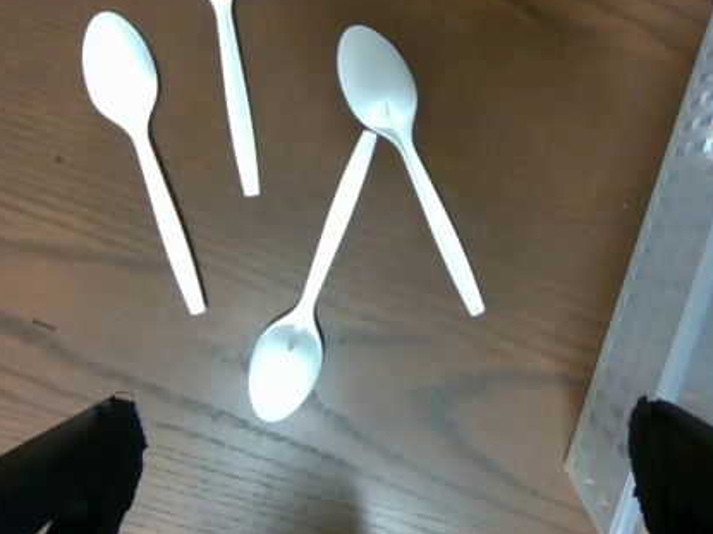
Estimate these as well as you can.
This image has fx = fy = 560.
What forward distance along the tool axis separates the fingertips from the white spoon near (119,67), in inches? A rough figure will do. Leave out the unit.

9

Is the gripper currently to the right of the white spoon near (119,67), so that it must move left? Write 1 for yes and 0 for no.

1

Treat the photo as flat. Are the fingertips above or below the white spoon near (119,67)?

below

